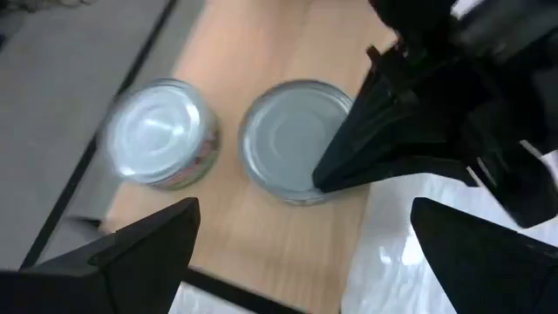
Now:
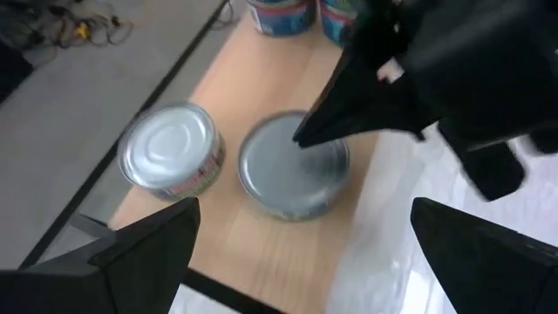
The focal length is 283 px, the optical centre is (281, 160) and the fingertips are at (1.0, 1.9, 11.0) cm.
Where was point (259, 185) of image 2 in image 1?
[264, 167]
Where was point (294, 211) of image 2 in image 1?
[305, 197]
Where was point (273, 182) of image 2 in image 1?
[280, 166]
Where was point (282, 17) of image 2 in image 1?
out of view
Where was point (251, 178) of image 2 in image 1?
[254, 159]
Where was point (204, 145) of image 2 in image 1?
[197, 129]
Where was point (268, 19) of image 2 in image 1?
out of view
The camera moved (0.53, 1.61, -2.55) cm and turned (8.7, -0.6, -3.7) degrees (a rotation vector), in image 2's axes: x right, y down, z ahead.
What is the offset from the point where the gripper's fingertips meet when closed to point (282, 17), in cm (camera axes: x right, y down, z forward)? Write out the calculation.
Same point in image 1: out of view, so can't triangulate
Depth by eye: about 29.3 cm
Right of the camera = (x - centre x) * depth / focal length = (282 - 281) * 29.3 / 283 = 0.1 cm
Down from the camera = (y - centre y) * depth / focal length = (17 - 160) * 29.3 / 283 = -14.8 cm
Offset = (right, down, depth) - fingertips = (0.1, -14.8, 29.3) - (1.0, 1.9, 11.0) = (-0.9, -16.7, 18.3) cm
Would the fingertips close on that exact spot? no
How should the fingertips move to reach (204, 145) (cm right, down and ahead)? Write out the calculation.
Same point in image 1: (197, 129)
Lens distortion: small
With the camera's turn undone = (197, 129) rotated by (-8.7, 0.6, 3.7) degrees = (202, 167)
Parallax in y = 167 - 145 = 22 px
Pixels from centre = 167 - 160 = 7 px
Depth = (focal length * move down - pixels from centre * move ahead) / parallax = (283 * 1.61 - 7 * (-2.55)) / 22 = (455.63 - (-17.85)) / 22 = 473.48 / 22 = 21.5 cm
Right of the camera = (x - centre x) * depth / focal length = (204 - 281) * 21.5 / 283 = -5.8 cm
Down from the camera = (y - centre y) * depth / focal length = (145 - 160) * 21.5 / 283 = -1.1 cm
Offset = (right, down, depth) - fingertips = (-5.8, -1.1, 21.5) - (1.0, 1.9, 11.0) = (-6.8, -3.0, 10.5) cm
Would the fingertips close on that exact spot? no
